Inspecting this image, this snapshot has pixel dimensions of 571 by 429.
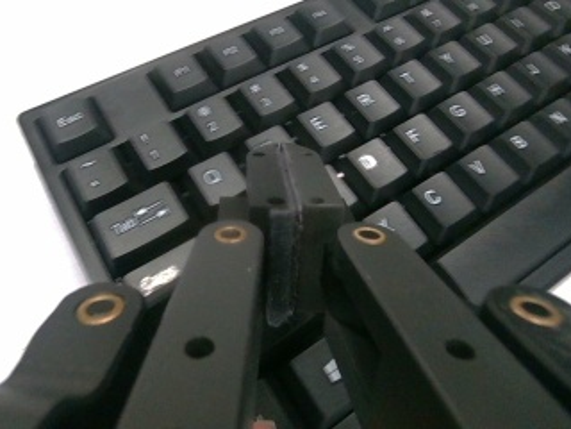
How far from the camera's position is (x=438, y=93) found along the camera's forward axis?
0.13 metres

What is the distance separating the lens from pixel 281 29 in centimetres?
13.6

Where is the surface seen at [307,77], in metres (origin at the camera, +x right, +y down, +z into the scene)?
(0.007, -0.045, 0.128)

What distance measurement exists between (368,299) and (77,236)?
0.08 m

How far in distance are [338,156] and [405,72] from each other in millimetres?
40

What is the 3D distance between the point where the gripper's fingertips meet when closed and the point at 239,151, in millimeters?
19

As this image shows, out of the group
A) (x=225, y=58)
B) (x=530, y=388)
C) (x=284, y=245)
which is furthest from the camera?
(x=225, y=58)

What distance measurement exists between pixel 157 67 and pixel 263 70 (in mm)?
35

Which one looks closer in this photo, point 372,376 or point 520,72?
point 372,376

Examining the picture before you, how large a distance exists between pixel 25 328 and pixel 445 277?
4.55 inches

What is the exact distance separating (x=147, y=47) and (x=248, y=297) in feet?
0.44

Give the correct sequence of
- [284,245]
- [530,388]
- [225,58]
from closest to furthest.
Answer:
[530,388], [284,245], [225,58]

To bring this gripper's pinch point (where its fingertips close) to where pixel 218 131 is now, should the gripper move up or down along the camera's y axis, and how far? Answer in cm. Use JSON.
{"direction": "up", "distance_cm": 2.0}

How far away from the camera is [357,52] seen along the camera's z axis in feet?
0.44

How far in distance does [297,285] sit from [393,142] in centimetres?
6.2

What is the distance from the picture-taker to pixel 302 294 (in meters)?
0.09

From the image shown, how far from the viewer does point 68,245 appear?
0.12 m

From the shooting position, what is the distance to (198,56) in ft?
0.43

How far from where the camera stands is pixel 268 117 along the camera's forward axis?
120 millimetres

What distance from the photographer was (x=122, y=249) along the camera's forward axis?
9.6 centimetres

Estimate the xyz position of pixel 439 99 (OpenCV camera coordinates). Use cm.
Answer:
(5.2, -3.9, 13.6)

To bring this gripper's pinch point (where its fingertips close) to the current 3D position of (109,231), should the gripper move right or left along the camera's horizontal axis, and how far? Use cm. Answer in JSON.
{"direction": "left", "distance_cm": 4.1}

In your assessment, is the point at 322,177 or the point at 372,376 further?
the point at 322,177

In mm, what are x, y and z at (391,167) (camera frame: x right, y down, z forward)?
(31, -14, 117)

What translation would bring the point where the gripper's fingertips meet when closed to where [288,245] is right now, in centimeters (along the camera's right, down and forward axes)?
(0.5, 1.1, -2.6)

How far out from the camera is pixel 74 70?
0.14 metres

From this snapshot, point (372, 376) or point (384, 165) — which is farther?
point (384, 165)
